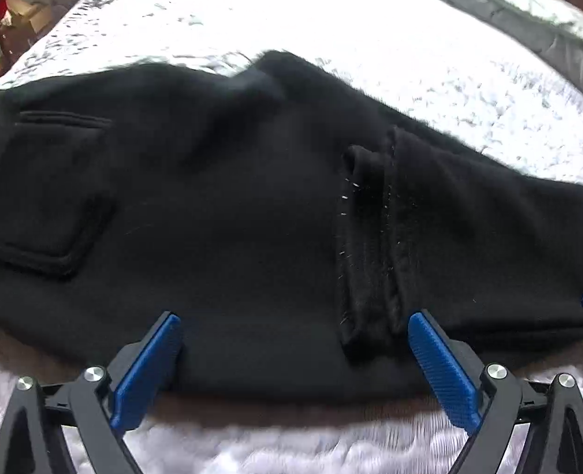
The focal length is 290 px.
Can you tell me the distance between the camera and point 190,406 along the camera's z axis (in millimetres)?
118

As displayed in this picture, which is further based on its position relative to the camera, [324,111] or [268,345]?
[324,111]

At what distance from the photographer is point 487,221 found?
15.5 cm

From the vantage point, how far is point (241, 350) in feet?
0.404

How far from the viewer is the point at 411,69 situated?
271mm

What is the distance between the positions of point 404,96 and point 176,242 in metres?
0.246

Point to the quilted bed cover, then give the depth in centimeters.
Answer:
(389,54), 28.3 centimeters

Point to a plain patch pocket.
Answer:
(44, 194)

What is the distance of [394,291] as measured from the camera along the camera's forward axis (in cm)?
13.6

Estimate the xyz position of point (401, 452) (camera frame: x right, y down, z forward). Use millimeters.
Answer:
(60, 120, 116)

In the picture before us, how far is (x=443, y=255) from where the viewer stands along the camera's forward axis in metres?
0.147

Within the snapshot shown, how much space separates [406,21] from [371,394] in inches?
22.34

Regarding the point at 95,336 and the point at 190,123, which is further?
the point at 190,123

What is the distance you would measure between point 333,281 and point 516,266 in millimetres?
132

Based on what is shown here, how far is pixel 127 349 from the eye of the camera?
0.269ft

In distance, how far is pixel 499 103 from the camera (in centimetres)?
27.4

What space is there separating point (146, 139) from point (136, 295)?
0.087 meters

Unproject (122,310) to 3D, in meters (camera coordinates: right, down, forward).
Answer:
(-0.083, 0.036, 0.119)

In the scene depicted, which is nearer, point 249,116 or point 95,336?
point 95,336

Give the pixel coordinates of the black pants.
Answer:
[222, 217]
